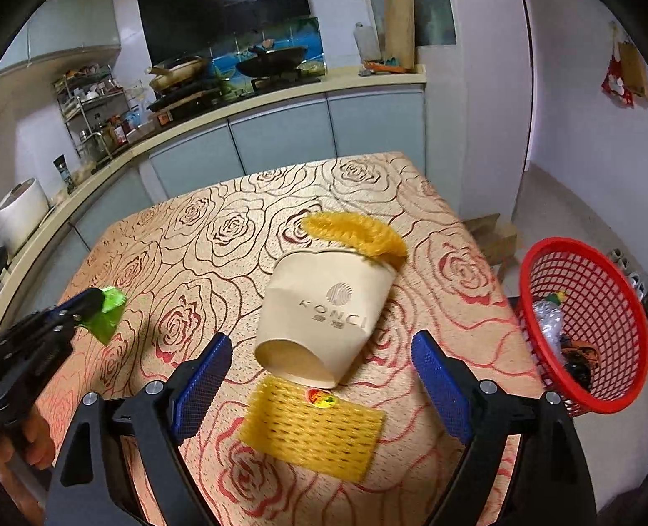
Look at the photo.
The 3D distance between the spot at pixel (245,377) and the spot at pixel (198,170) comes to 95.1 cm.
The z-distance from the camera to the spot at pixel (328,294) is 16.0 cm.
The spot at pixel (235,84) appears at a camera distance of 109.1 cm.
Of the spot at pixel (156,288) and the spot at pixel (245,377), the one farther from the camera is the spot at pixel (156,288).
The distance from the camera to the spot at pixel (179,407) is 6.2 cm.
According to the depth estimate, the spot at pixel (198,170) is 87.7 cm from the camera.
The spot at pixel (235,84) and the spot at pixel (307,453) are 153.3 cm apart.
